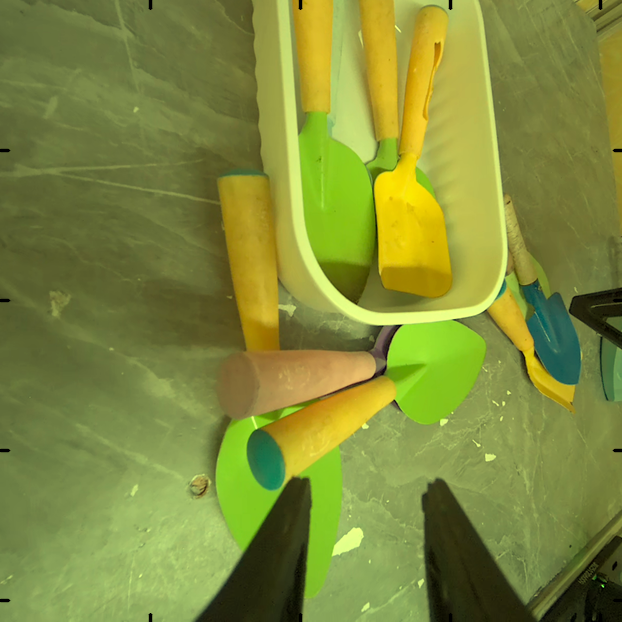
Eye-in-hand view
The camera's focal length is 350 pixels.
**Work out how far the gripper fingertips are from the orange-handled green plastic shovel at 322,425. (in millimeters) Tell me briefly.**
Straight-line range from the fingertips to the orange-handled green plastic shovel at 322,425: 75 millimeters.

